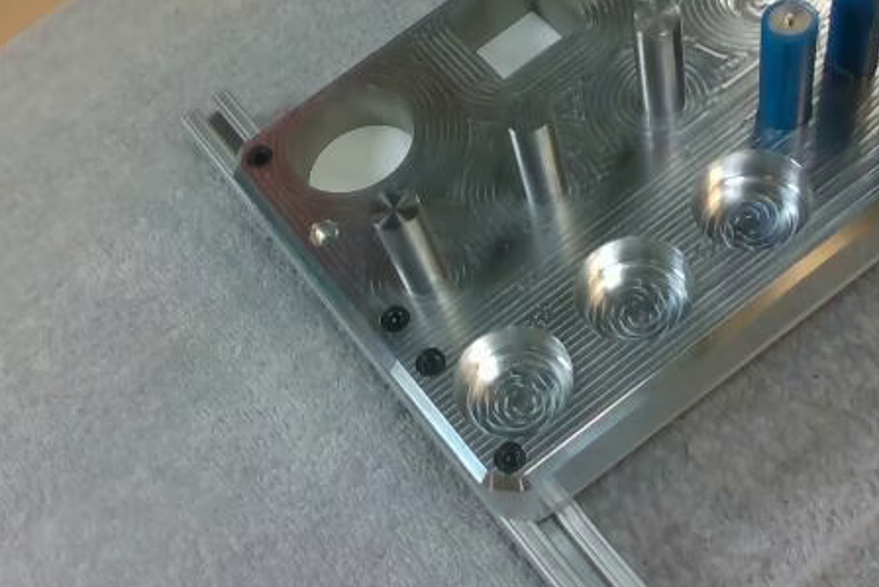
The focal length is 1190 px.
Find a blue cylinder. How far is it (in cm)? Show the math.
Position in the image: (789, 22)
Opposite edges: (759, 62), (812, 65)
Apparent size = sqrt((812 - 759)^2 + (65 - 62)^2) = 53 px
True size: about 1.7 cm
Distance from the camera = focal length * true size / apparent size = 1190 * 1.7 / 53 = 38.2 cm
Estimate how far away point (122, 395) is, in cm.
49.2
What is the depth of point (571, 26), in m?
0.47
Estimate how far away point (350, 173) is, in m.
0.46
